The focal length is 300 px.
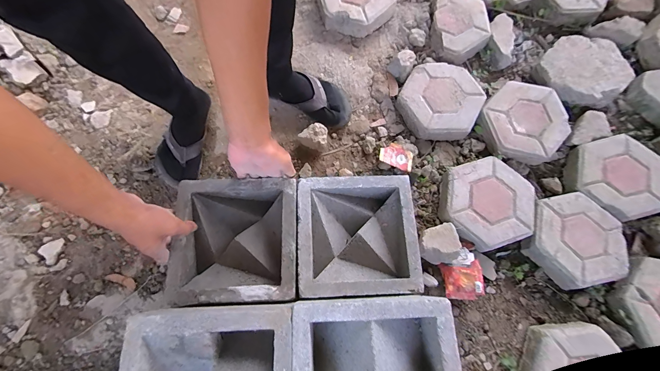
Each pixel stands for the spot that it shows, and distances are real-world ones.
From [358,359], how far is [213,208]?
13.10 inches

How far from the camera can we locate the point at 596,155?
2.439 ft

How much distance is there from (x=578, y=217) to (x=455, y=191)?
0.286m

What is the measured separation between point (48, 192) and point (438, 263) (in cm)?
66.7

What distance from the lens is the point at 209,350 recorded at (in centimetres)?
37.4

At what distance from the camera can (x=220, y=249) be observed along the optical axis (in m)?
0.521

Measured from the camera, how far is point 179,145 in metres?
0.720

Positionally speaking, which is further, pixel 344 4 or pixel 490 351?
pixel 344 4

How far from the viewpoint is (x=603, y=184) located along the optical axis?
2.395ft

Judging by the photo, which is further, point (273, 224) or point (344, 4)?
point (344, 4)

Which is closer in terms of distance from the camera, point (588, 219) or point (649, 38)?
point (588, 219)

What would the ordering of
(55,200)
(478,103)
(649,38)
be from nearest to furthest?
(55,200), (478,103), (649,38)

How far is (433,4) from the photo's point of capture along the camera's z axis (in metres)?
0.850

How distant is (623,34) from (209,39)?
3.632 ft

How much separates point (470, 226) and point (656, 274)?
0.417 meters

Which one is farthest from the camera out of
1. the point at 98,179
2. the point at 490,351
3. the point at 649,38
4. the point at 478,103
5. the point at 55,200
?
the point at 649,38

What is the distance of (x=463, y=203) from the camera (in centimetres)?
68.5

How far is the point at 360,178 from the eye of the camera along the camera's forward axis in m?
0.539

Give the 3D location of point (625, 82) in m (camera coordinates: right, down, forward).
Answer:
(0.781, -0.273, 0.799)

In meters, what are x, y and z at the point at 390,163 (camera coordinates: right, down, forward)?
(0.148, -0.054, 0.745)

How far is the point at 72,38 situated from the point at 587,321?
1074mm

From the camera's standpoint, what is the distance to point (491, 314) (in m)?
0.662

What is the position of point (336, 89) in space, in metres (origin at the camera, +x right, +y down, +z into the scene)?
(0.016, -0.246, 0.780)
